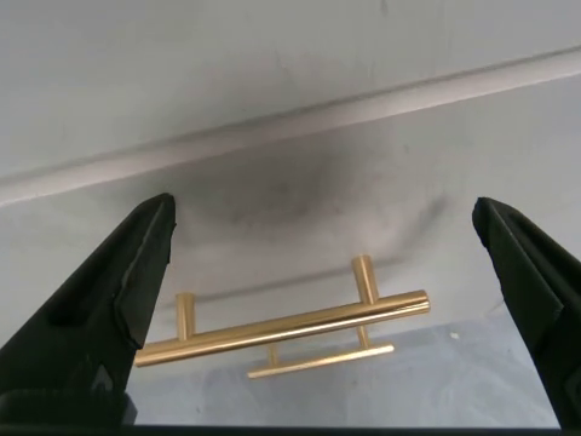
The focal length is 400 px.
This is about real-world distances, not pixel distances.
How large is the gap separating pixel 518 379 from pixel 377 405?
0.213 meters

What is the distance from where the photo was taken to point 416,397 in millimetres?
594

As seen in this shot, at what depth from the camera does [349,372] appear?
0.626 m

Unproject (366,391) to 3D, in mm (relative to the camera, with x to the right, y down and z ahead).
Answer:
(118, 270, 611)

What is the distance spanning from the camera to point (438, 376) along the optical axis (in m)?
0.600

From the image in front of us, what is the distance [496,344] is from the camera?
0.601m

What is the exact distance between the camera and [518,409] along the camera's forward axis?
1.846 ft

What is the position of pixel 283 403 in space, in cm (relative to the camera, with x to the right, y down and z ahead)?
(-1.0, 29.4, 62.4)

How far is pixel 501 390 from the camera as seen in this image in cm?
57.6

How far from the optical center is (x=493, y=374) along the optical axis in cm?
58.6

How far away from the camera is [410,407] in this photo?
591 millimetres

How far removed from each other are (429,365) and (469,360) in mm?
61

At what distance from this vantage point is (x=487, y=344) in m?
0.602

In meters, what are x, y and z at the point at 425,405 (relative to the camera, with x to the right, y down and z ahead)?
(0.203, 0.282, 0.588)
